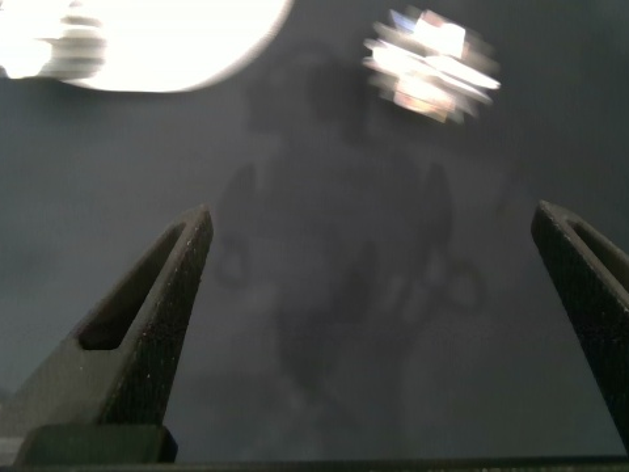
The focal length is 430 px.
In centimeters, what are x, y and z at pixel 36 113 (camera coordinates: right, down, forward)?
(-14.2, -6.3, 22.4)

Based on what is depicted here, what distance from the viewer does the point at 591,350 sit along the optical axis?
9.4 centimetres

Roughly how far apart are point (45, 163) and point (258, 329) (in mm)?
149

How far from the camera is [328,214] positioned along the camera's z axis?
0.237 metres

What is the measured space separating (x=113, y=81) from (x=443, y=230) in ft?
0.613

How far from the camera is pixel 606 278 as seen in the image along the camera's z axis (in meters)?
0.089

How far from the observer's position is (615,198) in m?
0.227

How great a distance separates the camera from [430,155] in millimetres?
223

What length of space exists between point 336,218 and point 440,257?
0.215 ft

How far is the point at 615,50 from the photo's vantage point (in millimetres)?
202

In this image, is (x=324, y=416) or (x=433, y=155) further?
(x=324, y=416)

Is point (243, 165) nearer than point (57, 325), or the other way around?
point (243, 165)

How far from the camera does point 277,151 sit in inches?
8.89

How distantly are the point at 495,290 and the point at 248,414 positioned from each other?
0.180 m

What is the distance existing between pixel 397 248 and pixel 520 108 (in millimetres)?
98

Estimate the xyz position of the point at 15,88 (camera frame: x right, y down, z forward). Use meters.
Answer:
(-0.149, -0.074, 0.220)

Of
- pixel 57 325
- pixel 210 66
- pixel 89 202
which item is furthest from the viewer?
pixel 57 325

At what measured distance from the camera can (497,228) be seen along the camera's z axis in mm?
236

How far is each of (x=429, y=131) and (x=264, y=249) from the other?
0.365 feet

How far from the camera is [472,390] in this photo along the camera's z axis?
275 millimetres

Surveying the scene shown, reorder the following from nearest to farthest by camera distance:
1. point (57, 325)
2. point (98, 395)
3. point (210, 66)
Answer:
point (98, 395) < point (210, 66) < point (57, 325)

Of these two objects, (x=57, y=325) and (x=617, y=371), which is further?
(x=57, y=325)

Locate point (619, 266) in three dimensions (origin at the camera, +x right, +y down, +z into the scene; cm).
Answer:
(7.0, 0.7, 9.4)
